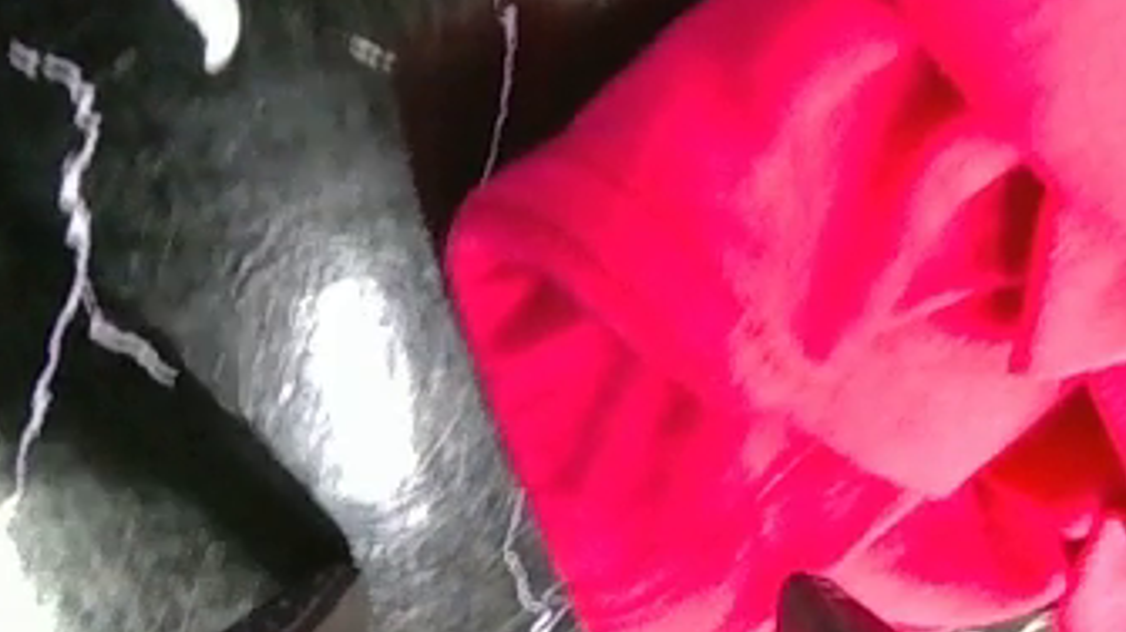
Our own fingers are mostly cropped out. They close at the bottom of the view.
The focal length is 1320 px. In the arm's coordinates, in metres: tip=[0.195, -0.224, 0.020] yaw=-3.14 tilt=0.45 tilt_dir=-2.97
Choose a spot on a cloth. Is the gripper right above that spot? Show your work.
Cloth: at (1124, 233)
Going straight down, the gripper lands at: (563, 602)
Gap right in the picture ≈ 0.054 m
Gap up in the picture ≈ 0.044 m
Picture right, in the arm's axes = (cos(yaw), sin(yaw)) = (cos(-3.14), sin(-3.14)) = (-1.000, -0.002)
Picture up, in the arm's axes = (-sin(yaw), cos(yaw)) = (0.002, -1.000)
Move = gap right · picture right + gap up · picture up = 0.054 · (-1.000, -0.002) + 0.044 · (0.002, -1.000) = (-0.054, -0.044) m
New position = tip + move = (0.195, -0.224) + (-0.054, -0.044) = (0.141, -0.268) m
Length of the move = √((-0.054)² + (-0.044)²) = 0.070 m
Lined up (within 0.02 m)? 0.070 ≥ 0.02, so no
